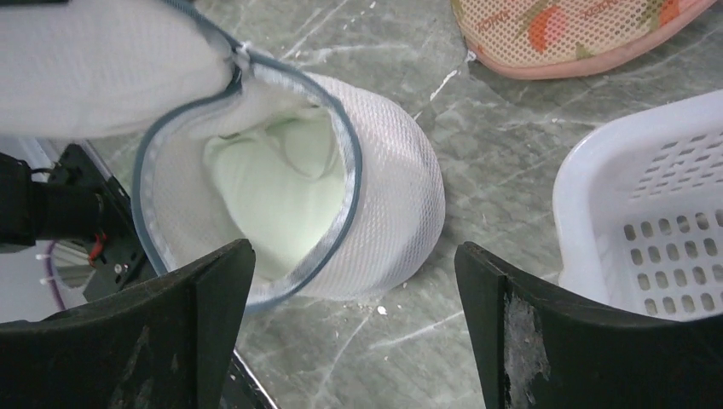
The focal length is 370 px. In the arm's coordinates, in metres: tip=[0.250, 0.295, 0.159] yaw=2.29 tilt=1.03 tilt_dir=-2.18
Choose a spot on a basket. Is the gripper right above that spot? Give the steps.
Basket: pixel (639, 182)
Spot straight below the gripper: (410, 248)
Offset right in the image ≈ 0.124 m
Offset up in the image ≈ 0.035 m
Image right, in the arm's axes = (cos(yaw), sin(yaw)) = (cos(2.29), sin(2.29)) = (-0.659, 0.752)
Image up, in the arm's axes = (-sin(yaw), cos(yaw)) = (-0.752, -0.659)
Move = offset right × image right + offset up × image up = 0.124 × (-0.659, 0.752) + 0.035 × (-0.752, -0.659) = (-0.108, 0.070) m
Goal = tip + move = (0.250, 0.295) + (-0.108, 0.070) = (0.142, 0.365) m
Distance to move = √((-0.108)² + 0.070²) = 0.129 m
Lined up (within 0.02 m)? 0.129 ≥ 0.02, so no
